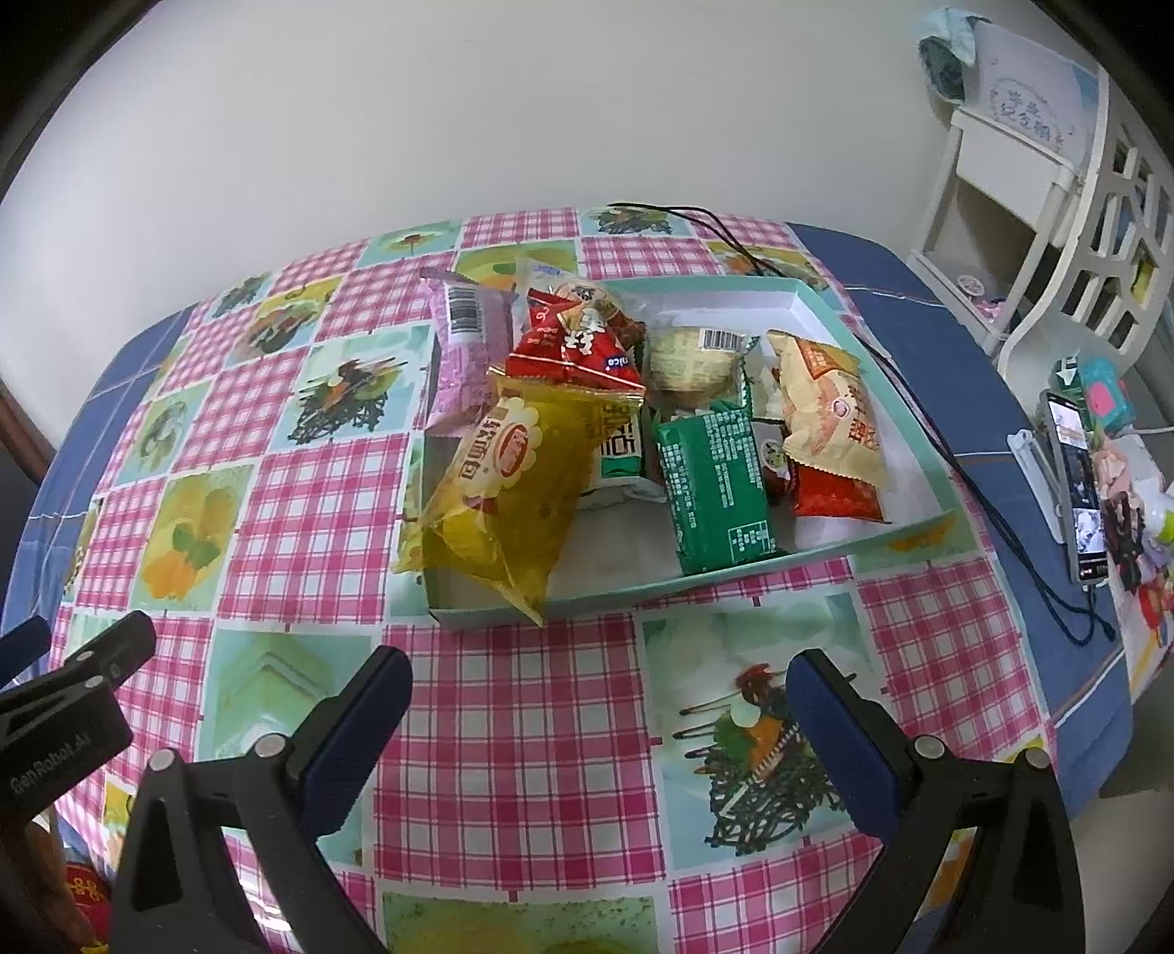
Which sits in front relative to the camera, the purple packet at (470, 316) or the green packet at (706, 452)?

green packet

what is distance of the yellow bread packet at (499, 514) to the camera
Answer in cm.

16

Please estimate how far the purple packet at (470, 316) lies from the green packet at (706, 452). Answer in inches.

6

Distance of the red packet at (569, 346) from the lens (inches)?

9

